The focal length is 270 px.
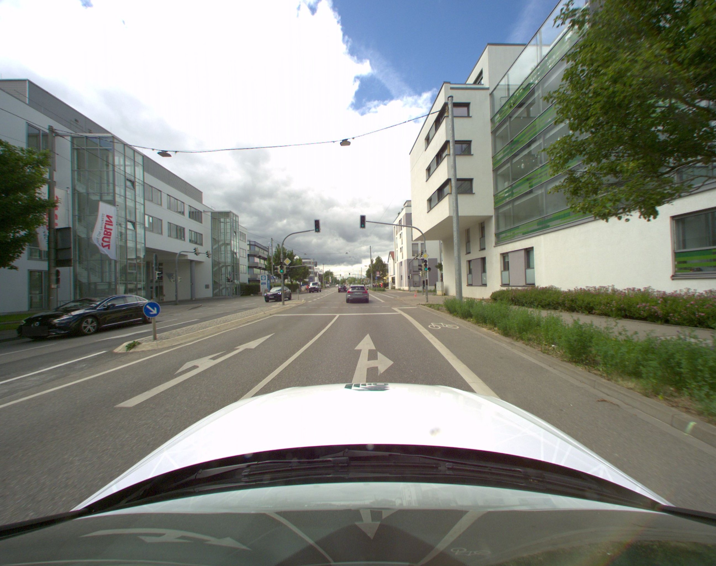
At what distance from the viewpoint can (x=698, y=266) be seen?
9.21m

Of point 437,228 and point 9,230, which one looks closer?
point 9,230

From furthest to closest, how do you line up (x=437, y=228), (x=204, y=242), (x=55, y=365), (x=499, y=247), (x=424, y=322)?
1. (x=204, y=242)
2. (x=437, y=228)
3. (x=499, y=247)
4. (x=424, y=322)
5. (x=55, y=365)

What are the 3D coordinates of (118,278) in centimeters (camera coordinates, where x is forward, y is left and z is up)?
(2044, 1867, 24)

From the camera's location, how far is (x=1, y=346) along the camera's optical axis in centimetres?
933

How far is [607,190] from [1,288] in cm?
3138

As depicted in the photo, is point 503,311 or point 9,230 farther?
point 9,230

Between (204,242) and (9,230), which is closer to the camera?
(9,230)

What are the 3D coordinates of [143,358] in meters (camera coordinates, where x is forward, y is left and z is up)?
(6.03, 4.94, -1.72)

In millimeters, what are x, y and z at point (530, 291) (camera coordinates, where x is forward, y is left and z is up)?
(14250, -8924, -513)

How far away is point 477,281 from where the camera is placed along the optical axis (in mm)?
22986

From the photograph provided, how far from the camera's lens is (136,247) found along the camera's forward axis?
2462cm

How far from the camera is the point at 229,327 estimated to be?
32.6 ft

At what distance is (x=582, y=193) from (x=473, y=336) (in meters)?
4.44

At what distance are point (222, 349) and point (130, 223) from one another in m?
25.6

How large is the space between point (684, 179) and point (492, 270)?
18.5 m

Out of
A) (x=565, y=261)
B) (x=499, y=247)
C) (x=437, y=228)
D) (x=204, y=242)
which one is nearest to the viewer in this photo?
(x=565, y=261)

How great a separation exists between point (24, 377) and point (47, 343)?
6414mm

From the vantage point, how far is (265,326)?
10.1 m

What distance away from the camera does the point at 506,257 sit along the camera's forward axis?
63.2ft

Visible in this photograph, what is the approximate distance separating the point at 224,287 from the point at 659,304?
4846 centimetres

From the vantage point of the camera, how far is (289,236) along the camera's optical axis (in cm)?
2015

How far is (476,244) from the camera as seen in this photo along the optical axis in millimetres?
22800
